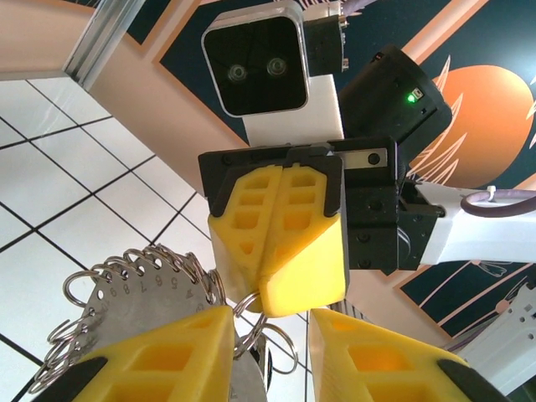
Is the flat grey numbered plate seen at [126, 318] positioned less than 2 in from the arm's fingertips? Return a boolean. false
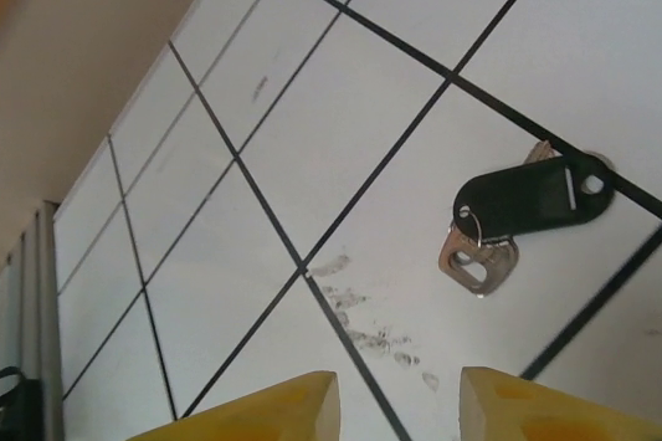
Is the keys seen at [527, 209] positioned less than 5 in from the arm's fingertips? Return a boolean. true
